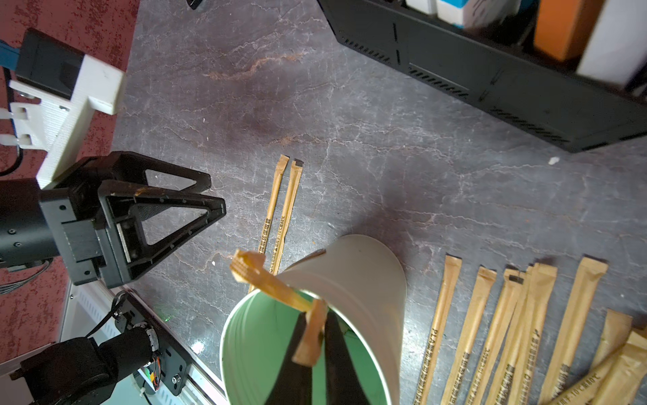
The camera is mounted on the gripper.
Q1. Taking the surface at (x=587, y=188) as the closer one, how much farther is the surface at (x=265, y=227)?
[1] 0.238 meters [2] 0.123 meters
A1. 2

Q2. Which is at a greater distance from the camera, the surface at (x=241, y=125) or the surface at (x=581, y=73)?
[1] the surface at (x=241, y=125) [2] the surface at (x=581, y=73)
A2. 1

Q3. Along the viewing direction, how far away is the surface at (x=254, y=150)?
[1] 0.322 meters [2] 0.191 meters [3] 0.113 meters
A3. 1

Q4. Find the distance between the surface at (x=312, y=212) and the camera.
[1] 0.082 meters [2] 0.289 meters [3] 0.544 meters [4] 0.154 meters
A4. 2

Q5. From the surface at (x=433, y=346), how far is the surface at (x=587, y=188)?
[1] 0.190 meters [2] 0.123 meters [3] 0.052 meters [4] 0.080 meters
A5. 1

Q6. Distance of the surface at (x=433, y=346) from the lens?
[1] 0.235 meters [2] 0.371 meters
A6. 1

